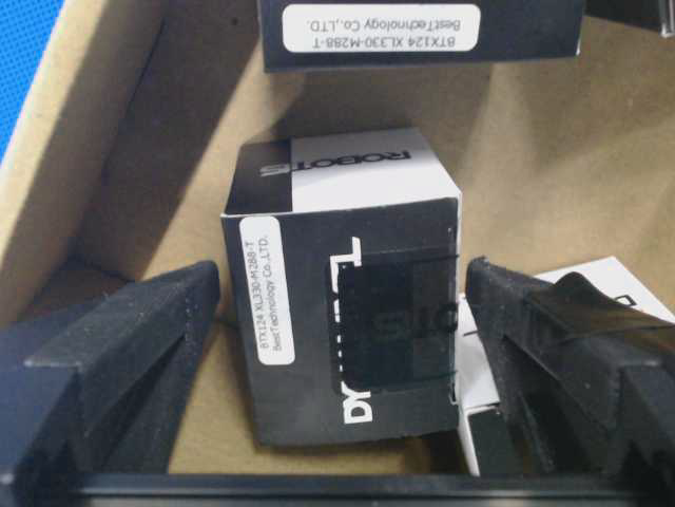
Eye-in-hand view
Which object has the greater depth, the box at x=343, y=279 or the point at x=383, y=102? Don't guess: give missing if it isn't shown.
the point at x=383, y=102
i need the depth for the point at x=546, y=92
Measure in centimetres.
18.0 cm
